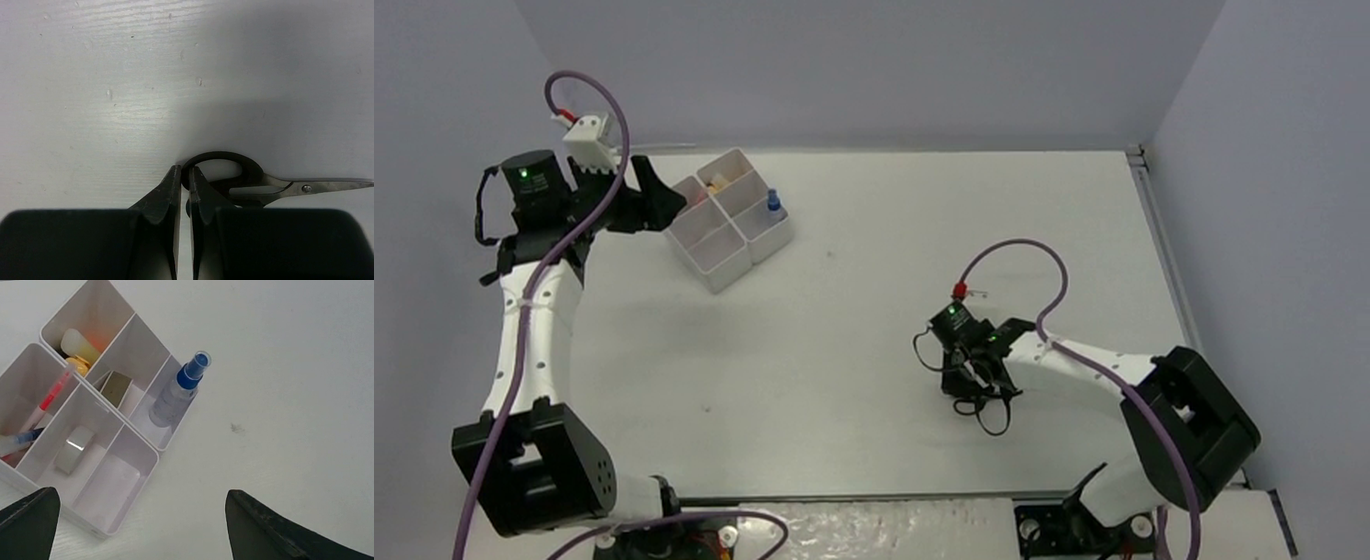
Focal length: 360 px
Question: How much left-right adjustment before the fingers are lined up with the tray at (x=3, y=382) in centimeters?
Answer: Left by 11.2 centimetres.

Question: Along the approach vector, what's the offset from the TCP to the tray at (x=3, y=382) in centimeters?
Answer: Around 13.6 centimetres.

